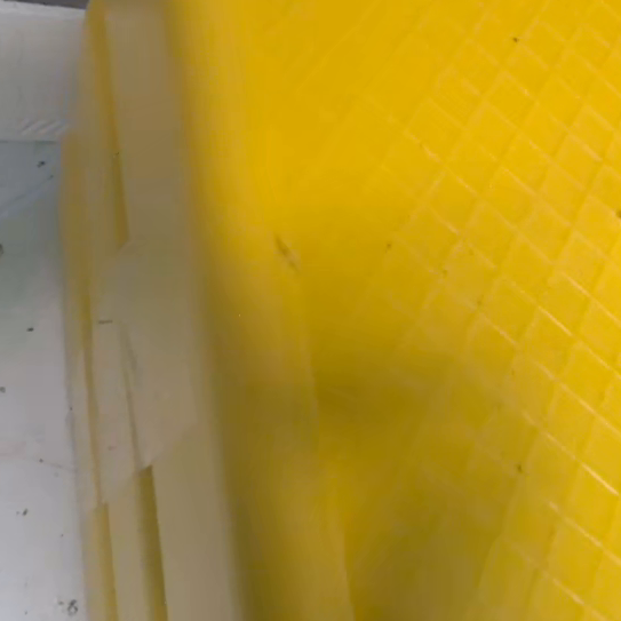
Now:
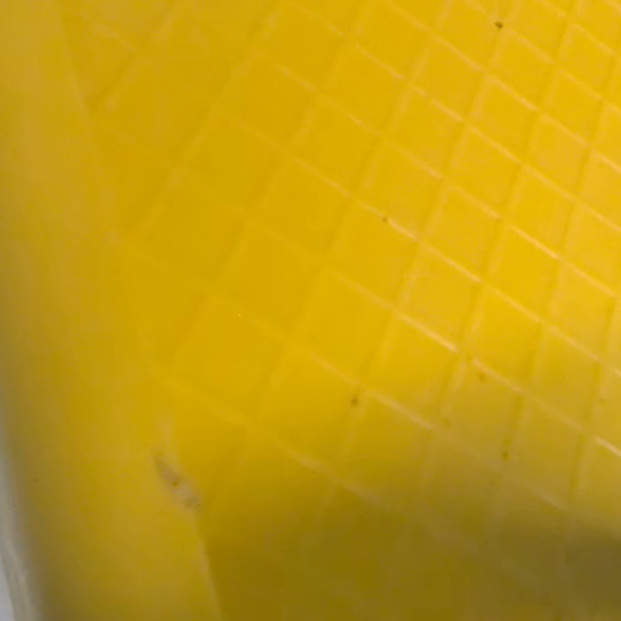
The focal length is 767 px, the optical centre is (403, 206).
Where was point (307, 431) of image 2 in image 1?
moved
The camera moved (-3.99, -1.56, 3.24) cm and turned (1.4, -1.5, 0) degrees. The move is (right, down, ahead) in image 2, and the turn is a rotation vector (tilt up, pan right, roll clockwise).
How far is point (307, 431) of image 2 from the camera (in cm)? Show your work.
Same point in image 1: it moved, so can't triangulate
Depth by eye: about 8.0 cm
